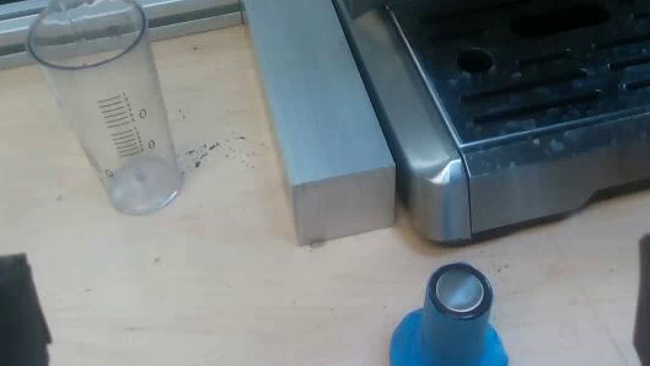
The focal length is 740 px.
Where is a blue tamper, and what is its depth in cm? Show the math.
Location: (449, 360)
Edges: (393, 333), (495, 333)
Size in the image = 495 - 393 = 102 px
Real size ≈ 4.4 cm
Distance from the camera = focal length · real size / size in the image = 740 · 4.4 / 102 = 31.9 cm
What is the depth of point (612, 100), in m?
0.36
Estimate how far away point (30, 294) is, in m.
0.12
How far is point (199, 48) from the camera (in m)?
0.49
